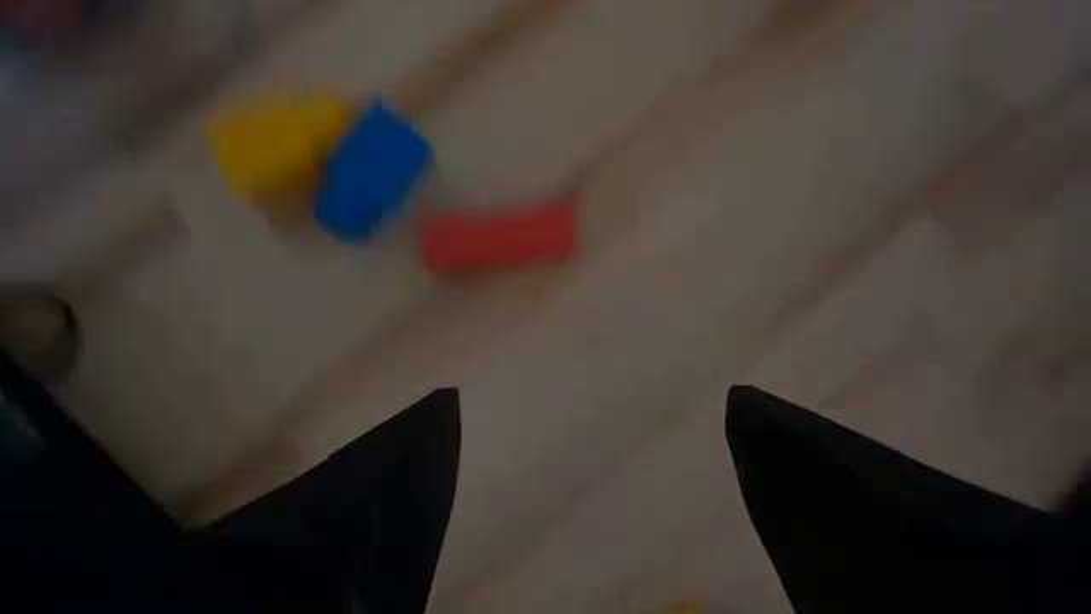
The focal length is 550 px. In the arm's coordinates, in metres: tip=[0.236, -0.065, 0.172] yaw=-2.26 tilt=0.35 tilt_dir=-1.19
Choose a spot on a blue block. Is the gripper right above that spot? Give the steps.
Blue block: at (380, 161)
Going straight down, the gripper lands at: (511, 335)
Offset right in the picture ≈ -0.061 m
Offset up in the picture ≈ 0.080 m
Picture right, in the arm's axes = (cos(yaw), sin(yaw)) = (cos(-2.26), sin(-2.26)) = (-0.636, -0.772)
Picture up, in the arm's axes = (-sin(yaw), cos(yaw)) = (0.772, -0.636)
Move = offset right * picture right + offset up * picture up = -0.061 * (-0.636, -0.772) + 0.080 * (0.772, -0.636) = (0.101, -0.004) m
Goal = tip + move = (0.236, -0.065) + (0.101, -0.004) = (0.337, -0.069) m
Length of the move = sqrt(0.101^2 + (-0.004)^2) = 0.101 m
Lined up (within 0.02 m)? 0.101 >= 0.02, so no
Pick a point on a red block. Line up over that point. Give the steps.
Red block: at (474, 241)
Going straight down, the gripper lands at: (511, 335)
Offset right in the picture ≈ -0.019 m
Offset up in the picture ≈ 0.047 m
Picture right, in the arm's axes = (cos(yaw), sin(yaw)) = (cos(-2.26), sin(-2.26)) = (-0.636, -0.772)
Picture up, in the arm's axes = (-sin(yaw), cos(yaw)) = (0.772, -0.636)
Move = offset right * picture right + offset up * picture up = -0.019 * (-0.636, -0.772) + 0.047 * (0.772, -0.636) = (0.048, -0.015) m
Goal = tip + move = (0.236, -0.065) + (0.048, -0.015) = (0.284, -0.080) m
Length of the move = sqrt(0.048^2 + (-0.015)^2) = 0.050 m
Lined up already (within 0.02 m)? 0.050 >= 0.02, so no
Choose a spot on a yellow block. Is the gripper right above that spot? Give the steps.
Yellow block: at (275, 137)
Going straight down, the gripper lands at: (511, 335)
Offset right in the picture ≈ -0.105 m
Offset up in the picture ≈ 0.090 m
Picture right, in the arm's axes = (cos(yaw), sin(yaw)) = (cos(-2.26), sin(-2.26)) = (-0.636, -0.772)
Picture up, in the arm's axes = (-sin(yaw), cos(yaw)) = (0.772, -0.636)
Move = offset right * picture right + offset up * picture up = -0.105 * (-0.636, -0.772) + 0.090 * (0.772, -0.636) = (0.136, 0.024) m
Goal = tip + move = (0.236, -0.065) + (0.136, 0.024) = (0.372, -0.041) m
Length of the move = sqrt(0.136^2 + 0.024^2) = 0.138 m
Lined up (within 0.02 m)? 0.138 >= 0.02, so no
